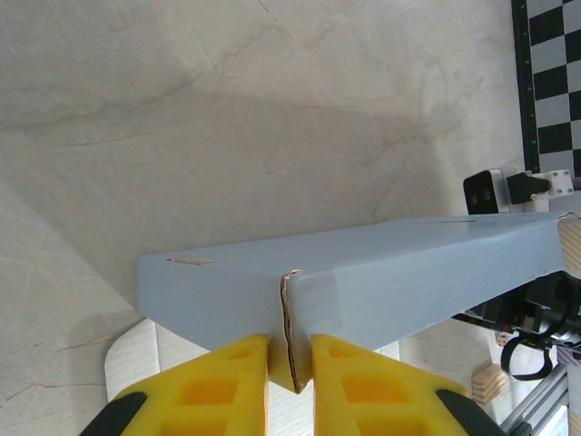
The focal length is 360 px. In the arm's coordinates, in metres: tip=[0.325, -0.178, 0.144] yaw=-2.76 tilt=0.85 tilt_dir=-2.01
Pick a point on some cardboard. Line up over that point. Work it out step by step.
Cardboard: pixel (368, 285)
Going straight down, the gripper lands at: (230, 333)
Gap right in the image ≈ 0.024 m
Gap up in the image ≈ 0.016 m
Image right, in the arm's axes = (cos(yaw), sin(yaw)) = (cos(-2.76), sin(-2.76)) = (-0.928, -0.372)
Image up, in the arm's axes = (-sin(yaw), cos(yaw)) = (0.372, -0.928)
Move = gap right × image right + gap up × image up = 0.024 × (-0.928, -0.372) + 0.016 × (0.372, -0.928) = (-0.016, -0.024) m
Target = tip + move = (0.325, -0.178) + (-0.016, -0.024) = (0.309, -0.202) m
Length of the move = √((-0.016)² + (-0.024)²) = 0.029 m
Lined up before the move (within 0.02 m)? 0.029 ≥ 0.02, so no
